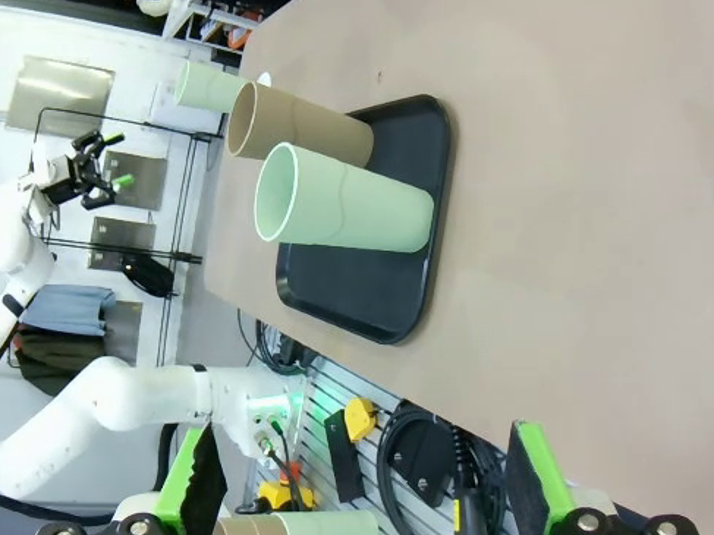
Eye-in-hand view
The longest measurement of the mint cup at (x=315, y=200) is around 17 cm.
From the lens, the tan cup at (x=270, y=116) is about 53 cm away.
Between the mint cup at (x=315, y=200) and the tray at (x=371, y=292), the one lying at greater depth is the tray.
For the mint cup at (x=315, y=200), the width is 7 cm.
